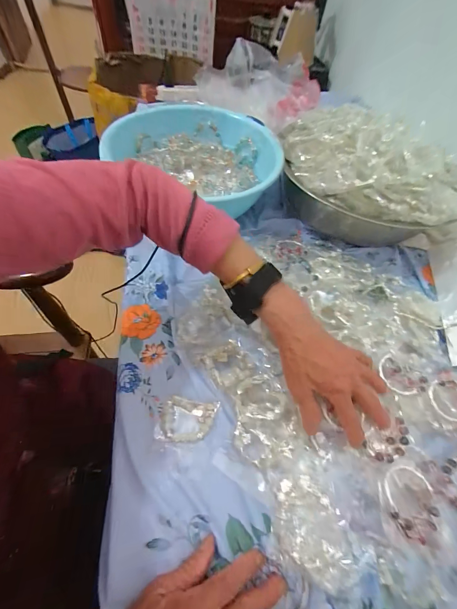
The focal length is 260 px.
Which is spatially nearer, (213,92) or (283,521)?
(283,521)

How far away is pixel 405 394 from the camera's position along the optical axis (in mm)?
339

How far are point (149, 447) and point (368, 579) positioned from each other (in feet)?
0.822

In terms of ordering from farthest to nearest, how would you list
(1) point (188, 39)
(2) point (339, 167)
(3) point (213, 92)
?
1. (1) point (188, 39)
2. (3) point (213, 92)
3. (2) point (339, 167)

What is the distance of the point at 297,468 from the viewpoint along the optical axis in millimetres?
282

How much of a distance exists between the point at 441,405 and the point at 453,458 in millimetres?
61

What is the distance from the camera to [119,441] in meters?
0.301

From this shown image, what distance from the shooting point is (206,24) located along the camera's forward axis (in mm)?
1028

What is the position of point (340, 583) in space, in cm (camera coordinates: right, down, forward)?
(10.5, 26.1, 24.5)

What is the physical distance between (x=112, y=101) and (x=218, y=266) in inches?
41.18

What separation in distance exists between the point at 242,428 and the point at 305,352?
11.8cm

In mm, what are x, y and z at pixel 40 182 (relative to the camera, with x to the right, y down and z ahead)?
(-136, -88, 189)

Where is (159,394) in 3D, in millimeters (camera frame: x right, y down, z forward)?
(-87, 113, 330)

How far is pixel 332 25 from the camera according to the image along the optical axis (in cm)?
107.5

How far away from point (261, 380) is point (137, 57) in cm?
155.4

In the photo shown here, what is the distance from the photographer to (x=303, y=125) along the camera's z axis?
51.5 centimetres

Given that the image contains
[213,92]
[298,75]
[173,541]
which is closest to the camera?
[173,541]

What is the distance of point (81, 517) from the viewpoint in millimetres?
413

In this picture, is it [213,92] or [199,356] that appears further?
[213,92]

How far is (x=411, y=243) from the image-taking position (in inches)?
20.68

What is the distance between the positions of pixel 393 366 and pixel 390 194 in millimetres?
258

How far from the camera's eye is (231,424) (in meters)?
0.316

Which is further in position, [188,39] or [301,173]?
[188,39]
